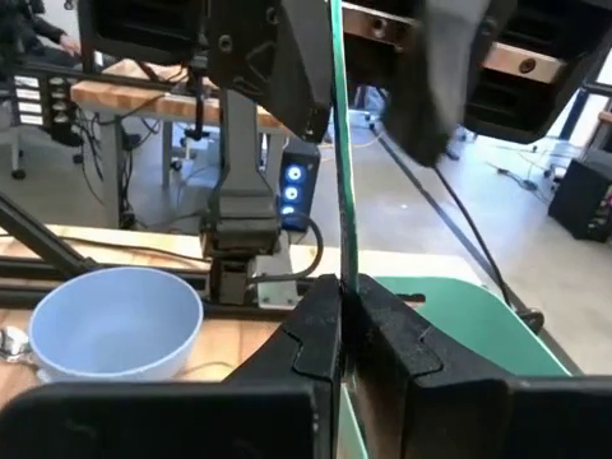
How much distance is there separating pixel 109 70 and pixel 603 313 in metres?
2.65

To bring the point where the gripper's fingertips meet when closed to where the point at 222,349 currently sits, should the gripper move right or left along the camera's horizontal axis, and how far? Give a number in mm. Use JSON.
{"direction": "left", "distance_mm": 105}

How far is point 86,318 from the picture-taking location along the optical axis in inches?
16.84

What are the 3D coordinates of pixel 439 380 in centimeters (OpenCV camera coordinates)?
(1.8, 2.1, 5.7)

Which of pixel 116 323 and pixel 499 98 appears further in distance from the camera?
pixel 116 323

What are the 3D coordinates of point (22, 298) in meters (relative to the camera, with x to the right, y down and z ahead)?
(-0.320, 0.078, 0.468)

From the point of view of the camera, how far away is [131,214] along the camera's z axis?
1.60m

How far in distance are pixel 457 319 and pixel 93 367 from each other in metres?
0.38

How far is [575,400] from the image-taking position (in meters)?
0.03

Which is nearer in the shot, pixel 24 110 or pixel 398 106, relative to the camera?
pixel 398 106

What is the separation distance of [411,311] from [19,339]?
46.7cm

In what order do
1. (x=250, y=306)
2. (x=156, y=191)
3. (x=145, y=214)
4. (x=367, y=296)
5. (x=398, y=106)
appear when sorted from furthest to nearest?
(x=156, y=191)
(x=145, y=214)
(x=250, y=306)
(x=398, y=106)
(x=367, y=296)

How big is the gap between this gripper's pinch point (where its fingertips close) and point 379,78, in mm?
97

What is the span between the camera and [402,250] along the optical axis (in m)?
2.53

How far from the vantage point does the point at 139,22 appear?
6.17 inches

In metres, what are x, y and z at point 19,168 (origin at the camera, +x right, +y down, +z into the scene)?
(-1.716, -0.364, 2.487)

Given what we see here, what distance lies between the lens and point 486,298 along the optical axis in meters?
0.44

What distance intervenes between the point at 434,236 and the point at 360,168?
3.722 feet

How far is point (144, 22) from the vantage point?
157 mm

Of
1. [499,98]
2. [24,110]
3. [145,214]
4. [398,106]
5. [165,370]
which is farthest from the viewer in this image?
[145,214]

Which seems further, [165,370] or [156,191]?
[156,191]

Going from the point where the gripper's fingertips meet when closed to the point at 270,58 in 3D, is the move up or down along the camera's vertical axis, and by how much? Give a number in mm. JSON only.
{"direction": "up", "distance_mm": 73}

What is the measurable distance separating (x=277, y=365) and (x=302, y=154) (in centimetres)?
220.6

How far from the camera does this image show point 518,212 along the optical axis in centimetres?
330.7

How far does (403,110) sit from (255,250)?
36.4 cm

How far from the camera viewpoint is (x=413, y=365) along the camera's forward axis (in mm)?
62

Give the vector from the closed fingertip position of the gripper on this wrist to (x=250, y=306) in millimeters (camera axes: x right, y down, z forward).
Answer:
(-80, 76, 402)
